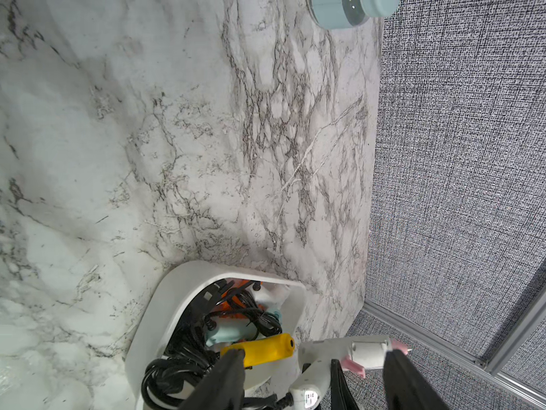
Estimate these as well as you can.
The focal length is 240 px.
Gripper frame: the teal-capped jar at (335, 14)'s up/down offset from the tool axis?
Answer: 16.6 centimeters up
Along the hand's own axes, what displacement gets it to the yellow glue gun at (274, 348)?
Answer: 4.4 centimeters to the left, 17.7 centimeters down, 14.1 centimeters forward
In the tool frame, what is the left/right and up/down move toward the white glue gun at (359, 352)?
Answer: 6.7 centimeters to the right, 20.9 centimeters down
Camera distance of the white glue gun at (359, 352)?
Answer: 33.2 centimeters
